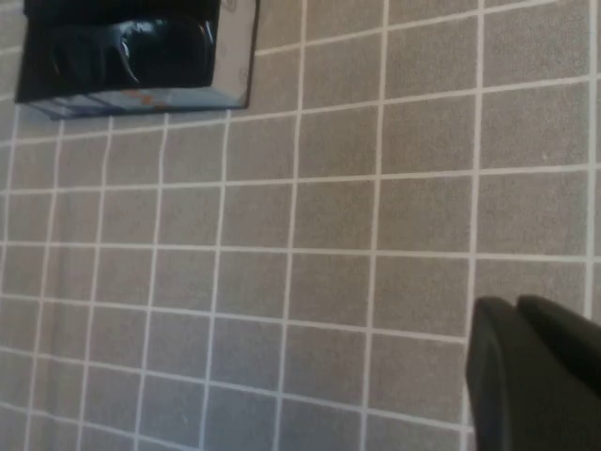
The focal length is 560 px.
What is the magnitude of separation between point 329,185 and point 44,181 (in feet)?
0.729

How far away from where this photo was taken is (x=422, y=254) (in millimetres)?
279

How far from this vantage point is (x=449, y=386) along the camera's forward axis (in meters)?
0.267

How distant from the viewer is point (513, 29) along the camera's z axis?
271mm

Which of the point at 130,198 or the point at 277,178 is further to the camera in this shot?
the point at 130,198

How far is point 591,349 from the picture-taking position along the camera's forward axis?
3.60 inches

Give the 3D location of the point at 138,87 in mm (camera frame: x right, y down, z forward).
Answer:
(-90, -85, 334)

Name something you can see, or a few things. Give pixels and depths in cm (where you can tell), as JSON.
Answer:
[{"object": "glasses", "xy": [141, 42]}, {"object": "case", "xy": [141, 99], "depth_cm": 34.8}]

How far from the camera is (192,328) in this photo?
337 millimetres

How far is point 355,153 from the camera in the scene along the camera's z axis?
0.301 metres

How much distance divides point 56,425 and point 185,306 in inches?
5.12

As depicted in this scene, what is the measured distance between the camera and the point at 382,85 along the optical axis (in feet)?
0.979

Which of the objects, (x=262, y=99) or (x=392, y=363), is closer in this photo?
(x=392, y=363)

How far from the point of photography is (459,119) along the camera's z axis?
278mm

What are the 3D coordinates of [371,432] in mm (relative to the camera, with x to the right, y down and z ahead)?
(39, 100, 282)

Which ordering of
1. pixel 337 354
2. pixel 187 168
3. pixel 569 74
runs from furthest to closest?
pixel 187 168 → pixel 337 354 → pixel 569 74

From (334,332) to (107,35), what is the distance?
0.224 m

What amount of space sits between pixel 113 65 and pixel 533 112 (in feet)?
0.780
